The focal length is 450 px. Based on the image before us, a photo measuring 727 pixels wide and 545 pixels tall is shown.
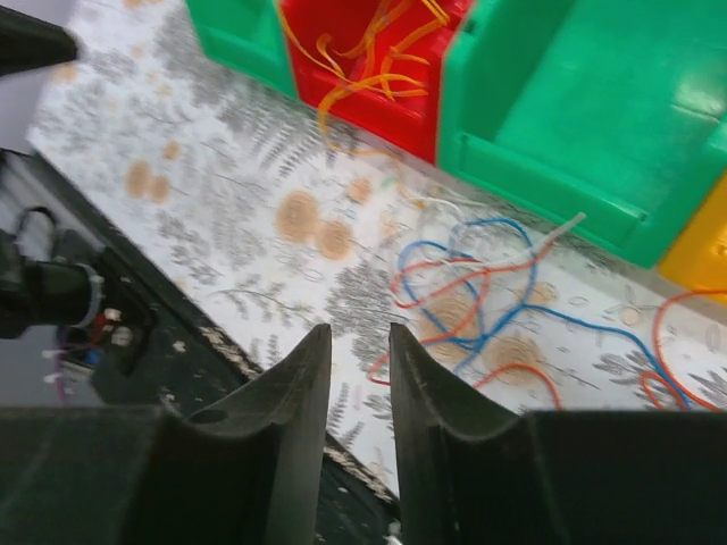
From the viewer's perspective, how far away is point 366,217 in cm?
31.1

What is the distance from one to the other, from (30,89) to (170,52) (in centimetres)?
30.2

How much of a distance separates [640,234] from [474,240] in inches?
3.78

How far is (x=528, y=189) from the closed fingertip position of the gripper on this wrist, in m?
0.125

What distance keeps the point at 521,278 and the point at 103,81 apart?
508 mm

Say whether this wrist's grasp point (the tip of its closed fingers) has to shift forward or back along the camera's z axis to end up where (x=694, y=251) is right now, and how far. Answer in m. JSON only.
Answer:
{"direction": "forward", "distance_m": 0.027}

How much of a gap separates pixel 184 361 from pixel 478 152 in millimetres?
309

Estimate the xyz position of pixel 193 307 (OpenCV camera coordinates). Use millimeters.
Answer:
(-153, 27, 401)

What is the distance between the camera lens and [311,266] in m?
0.330

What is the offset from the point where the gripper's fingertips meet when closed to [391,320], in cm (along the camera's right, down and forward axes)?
(1.9, 0.9, 14.5)

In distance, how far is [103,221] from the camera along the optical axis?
0.478 m

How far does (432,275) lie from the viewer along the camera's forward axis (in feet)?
0.927

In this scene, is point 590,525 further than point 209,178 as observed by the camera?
No

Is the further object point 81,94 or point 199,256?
point 81,94

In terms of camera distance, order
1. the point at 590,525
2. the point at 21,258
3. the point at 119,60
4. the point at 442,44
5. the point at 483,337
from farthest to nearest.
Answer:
1. the point at 119,60
2. the point at 21,258
3. the point at 442,44
4. the point at 483,337
5. the point at 590,525

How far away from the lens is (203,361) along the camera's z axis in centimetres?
38.5

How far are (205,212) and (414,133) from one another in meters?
0.221

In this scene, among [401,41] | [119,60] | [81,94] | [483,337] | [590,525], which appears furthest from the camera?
[81,94]

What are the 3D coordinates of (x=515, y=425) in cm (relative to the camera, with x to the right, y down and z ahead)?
(1.3, 1.3, 3.8)

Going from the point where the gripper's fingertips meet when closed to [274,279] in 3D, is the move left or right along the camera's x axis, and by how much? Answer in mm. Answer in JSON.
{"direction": "left", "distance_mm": 68}

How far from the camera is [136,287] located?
44.0 centimetres

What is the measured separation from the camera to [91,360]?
0.463m

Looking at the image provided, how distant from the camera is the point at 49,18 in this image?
57.2cm

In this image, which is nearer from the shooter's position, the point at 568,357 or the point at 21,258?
the point at 568,357

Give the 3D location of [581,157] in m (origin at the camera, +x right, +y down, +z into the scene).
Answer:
(0.118, -0.066, 0.242)

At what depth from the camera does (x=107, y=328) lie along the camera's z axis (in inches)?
17.47

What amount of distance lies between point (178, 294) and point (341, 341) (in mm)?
184
